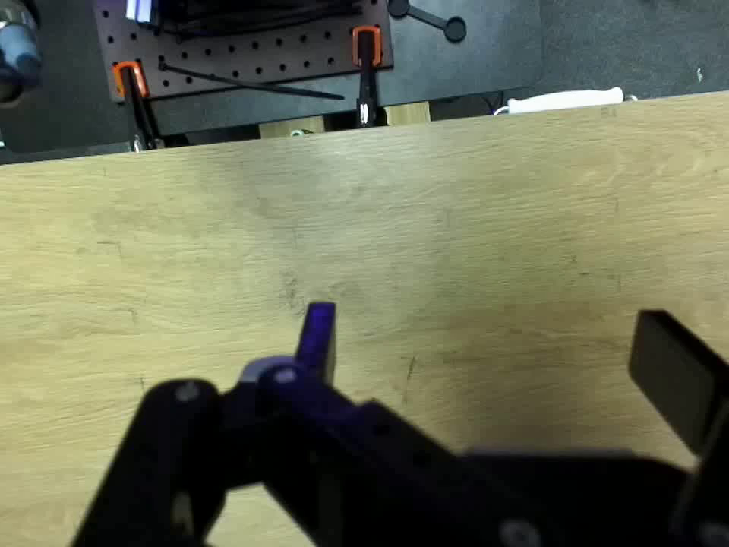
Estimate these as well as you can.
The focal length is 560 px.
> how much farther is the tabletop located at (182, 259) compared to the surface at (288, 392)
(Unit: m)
0.362
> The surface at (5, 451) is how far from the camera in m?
0.523
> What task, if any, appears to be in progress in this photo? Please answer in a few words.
No clear task; gripper above empty table
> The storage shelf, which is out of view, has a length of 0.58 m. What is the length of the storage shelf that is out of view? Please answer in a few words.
0.58 m
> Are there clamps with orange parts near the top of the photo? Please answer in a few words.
Yes, there are.
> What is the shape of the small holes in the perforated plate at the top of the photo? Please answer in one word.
Round
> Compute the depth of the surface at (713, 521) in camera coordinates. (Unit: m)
0.071
